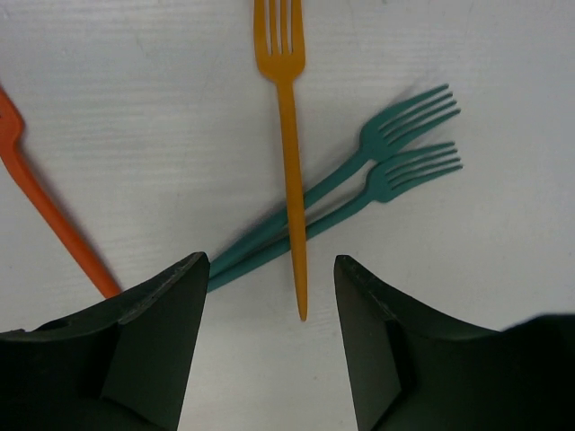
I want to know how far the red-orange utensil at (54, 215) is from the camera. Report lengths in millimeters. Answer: Approximately 167 mm.
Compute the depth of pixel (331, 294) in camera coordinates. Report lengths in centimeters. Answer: I'd say 21.8 cm.
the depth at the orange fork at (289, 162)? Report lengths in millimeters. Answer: Somewhere near 175 mm.
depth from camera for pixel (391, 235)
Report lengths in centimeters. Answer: 20.8 cm, roughly.
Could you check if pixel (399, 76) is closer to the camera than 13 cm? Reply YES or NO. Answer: NO
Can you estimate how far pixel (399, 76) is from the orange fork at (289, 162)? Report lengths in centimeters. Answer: 6.9 cm
